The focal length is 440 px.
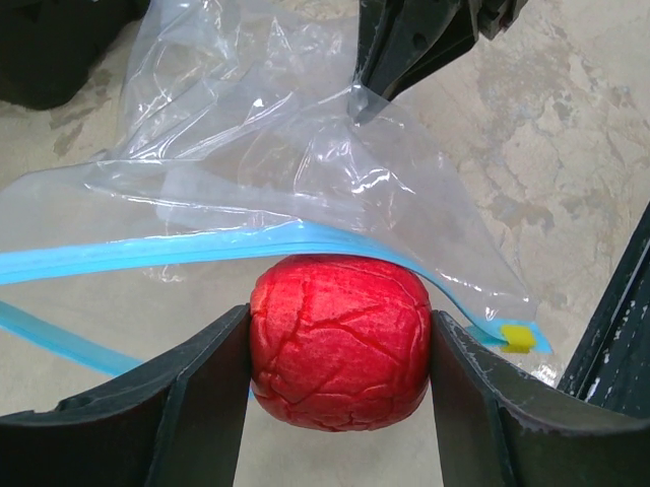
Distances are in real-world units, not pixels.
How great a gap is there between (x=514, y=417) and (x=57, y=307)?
0.931 feet

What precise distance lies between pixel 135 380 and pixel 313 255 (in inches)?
2.74

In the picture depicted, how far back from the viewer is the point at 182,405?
81 mm

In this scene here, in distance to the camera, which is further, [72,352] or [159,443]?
[72,352]

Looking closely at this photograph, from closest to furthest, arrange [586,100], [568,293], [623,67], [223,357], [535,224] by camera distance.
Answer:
[223,357], [568,293], [535,224], [586,100], [623,67]

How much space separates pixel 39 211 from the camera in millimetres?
303

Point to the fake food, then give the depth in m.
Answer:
(340,343), 0.123 m

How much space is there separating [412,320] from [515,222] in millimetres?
212

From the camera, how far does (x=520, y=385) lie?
80mm

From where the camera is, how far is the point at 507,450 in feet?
0.202

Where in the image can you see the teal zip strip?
[183,249]

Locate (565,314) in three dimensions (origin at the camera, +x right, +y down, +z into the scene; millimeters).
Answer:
(157, 46, 272)

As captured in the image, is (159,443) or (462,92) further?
(462,92)

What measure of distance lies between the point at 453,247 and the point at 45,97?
319 mm

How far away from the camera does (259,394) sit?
0.132m

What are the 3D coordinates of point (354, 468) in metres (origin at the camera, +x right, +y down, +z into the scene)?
(0.016, 0.119, 0.230)

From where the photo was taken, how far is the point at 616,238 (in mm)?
300

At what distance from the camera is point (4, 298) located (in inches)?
10.94

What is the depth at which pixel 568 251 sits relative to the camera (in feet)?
0.966
